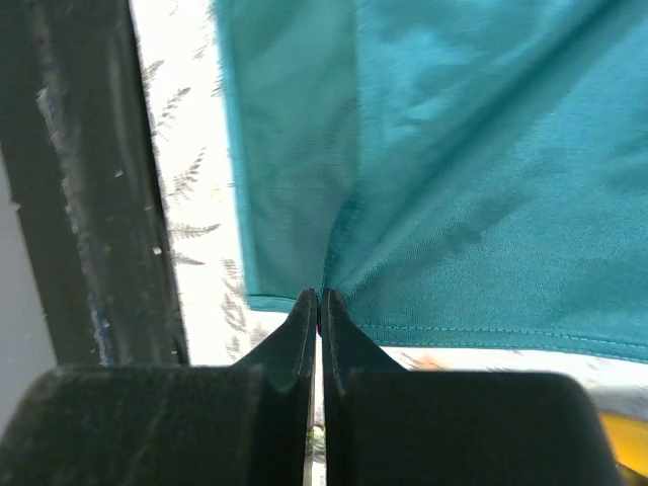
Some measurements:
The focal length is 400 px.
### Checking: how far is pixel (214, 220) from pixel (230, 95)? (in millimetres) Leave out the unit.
67

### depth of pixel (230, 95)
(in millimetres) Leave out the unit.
196

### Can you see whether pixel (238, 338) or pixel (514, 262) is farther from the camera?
pixel (238, 338)

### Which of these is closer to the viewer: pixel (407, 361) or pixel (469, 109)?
pixel (469, 109)

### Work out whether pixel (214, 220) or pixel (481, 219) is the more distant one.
pixel (214, 220)

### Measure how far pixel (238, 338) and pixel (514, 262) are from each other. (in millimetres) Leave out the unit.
159

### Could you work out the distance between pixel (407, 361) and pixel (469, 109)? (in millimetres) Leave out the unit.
124

